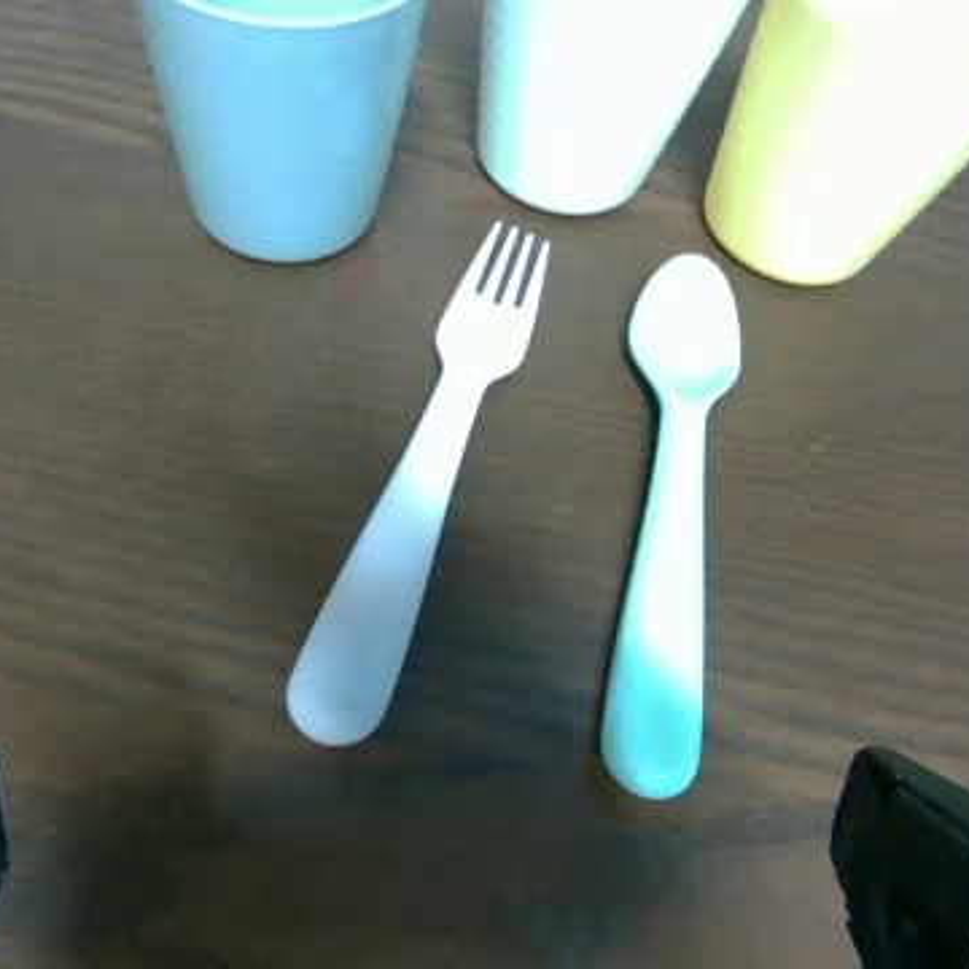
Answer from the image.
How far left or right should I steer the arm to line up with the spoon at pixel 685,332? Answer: About 81 mm right.
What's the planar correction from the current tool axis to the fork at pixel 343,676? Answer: Move 13 mm left and 51 mm down.
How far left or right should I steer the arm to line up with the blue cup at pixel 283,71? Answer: About 27 mm left.
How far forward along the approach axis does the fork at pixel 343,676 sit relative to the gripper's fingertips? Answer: About 85 mm along the axis.
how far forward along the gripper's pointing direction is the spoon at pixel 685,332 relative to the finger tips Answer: 177 mm along the approach axis.
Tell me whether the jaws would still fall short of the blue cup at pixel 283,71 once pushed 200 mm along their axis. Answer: nope
